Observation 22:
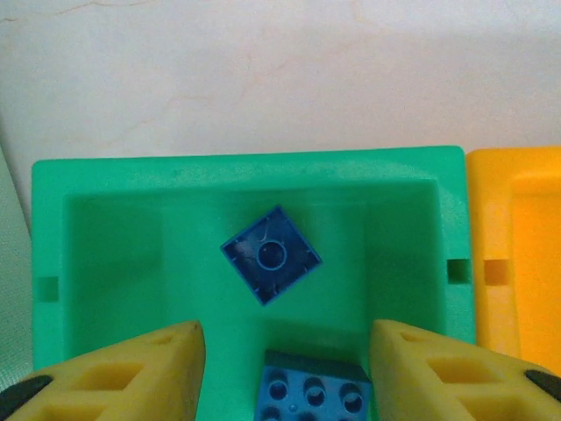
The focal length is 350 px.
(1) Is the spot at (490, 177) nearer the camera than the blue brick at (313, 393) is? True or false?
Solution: True.
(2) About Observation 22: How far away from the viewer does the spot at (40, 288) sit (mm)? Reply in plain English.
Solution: It's about 91 mm away.
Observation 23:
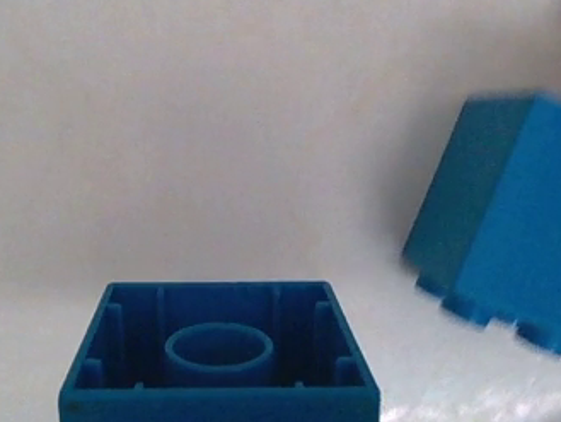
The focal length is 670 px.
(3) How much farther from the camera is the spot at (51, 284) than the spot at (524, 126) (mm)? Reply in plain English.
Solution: 26 mm more distance.
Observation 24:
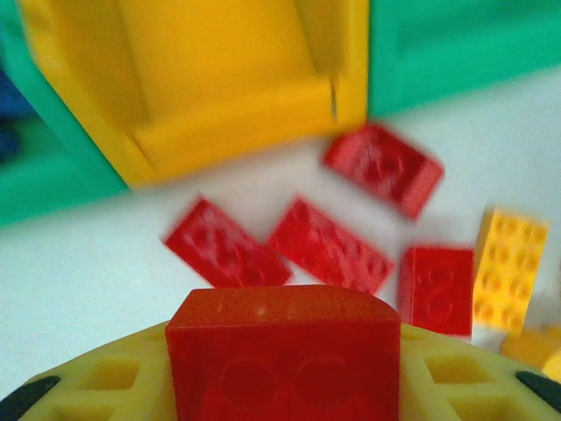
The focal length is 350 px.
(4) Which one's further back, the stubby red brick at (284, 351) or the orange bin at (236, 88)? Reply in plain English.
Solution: My answer is the orange bin.
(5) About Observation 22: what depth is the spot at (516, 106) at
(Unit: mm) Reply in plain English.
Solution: I'd say 175 mm.
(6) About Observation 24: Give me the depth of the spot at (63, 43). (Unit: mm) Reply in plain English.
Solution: It's roughly 124 mm from the lens.
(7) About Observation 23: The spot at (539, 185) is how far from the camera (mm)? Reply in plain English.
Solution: Somewhere near 122 mm.
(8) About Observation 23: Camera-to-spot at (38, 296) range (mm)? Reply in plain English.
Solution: About 146 mm.
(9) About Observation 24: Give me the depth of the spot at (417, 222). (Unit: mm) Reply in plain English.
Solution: The camera is 199 mm from the spot at (417, 222).
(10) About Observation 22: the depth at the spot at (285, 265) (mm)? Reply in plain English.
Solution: 147 mm from the camera.
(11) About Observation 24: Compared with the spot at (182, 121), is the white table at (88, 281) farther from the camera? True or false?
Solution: True.
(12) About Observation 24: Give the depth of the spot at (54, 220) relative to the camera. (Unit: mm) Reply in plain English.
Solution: That's 199 mm.
